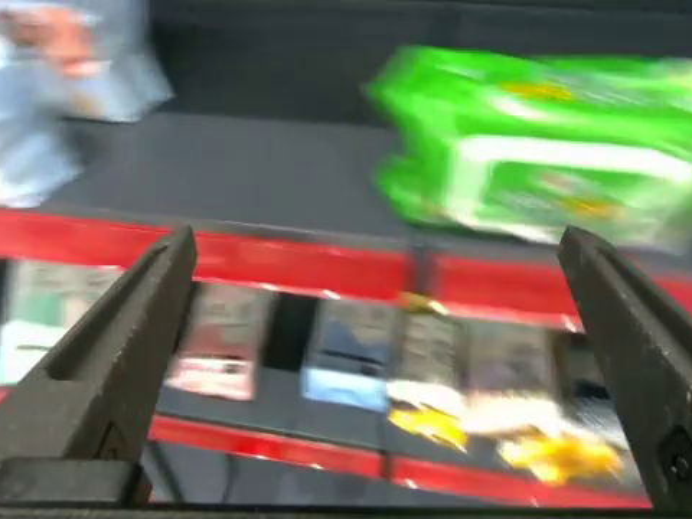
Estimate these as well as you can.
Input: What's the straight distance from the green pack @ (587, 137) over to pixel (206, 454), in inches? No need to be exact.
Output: 38 in
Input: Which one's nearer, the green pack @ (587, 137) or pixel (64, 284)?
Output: the green pack @ (587, 137)
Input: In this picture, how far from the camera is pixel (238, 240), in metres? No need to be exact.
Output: 0.33 m
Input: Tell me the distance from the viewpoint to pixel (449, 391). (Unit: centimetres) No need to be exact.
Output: 64 cm
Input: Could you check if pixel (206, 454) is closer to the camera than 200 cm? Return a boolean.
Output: true
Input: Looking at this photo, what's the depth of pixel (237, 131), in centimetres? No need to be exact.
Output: 41 cm
